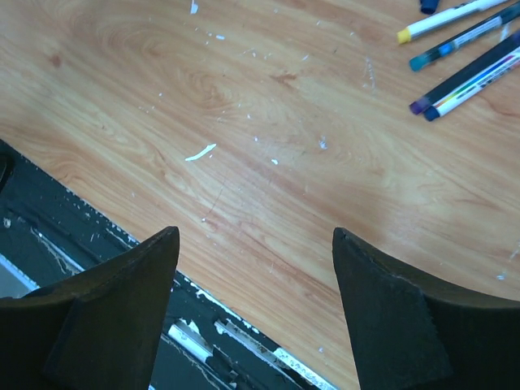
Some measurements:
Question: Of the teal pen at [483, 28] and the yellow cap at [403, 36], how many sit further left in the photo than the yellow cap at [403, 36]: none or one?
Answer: None.

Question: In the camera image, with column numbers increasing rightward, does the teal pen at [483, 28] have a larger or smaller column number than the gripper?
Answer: Larger.

